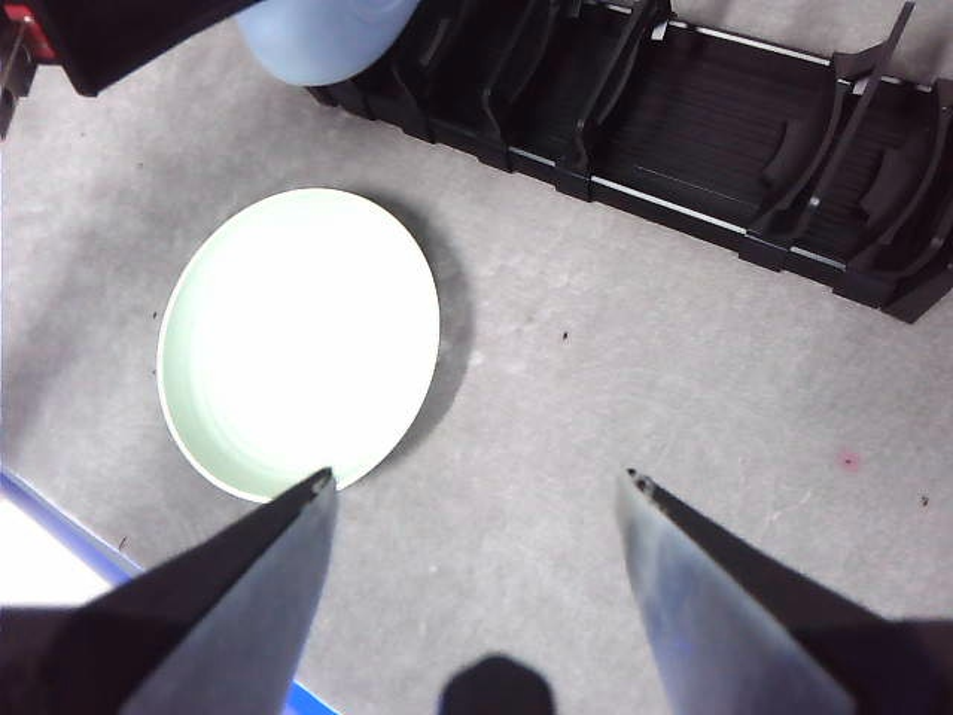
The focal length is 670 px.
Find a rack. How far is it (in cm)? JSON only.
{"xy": [700, 119], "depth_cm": 38.4}
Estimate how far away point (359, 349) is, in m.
0.43
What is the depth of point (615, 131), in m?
0.40
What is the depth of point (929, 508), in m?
0.32
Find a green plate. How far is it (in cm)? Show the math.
Pixel: (297, 335)
Opposite edges: (156, 367), (440, 317)
Span in pixels = sqrt((440 - 156)^2 + (367 - 317)^2) = 288 px
Real span: about 19.6 cm
Depth = focal length * real span / span in pixels = 670 * 19.6 / 288 = 45.6 cm
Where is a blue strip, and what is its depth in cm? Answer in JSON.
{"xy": [58, 535], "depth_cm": 47.5}
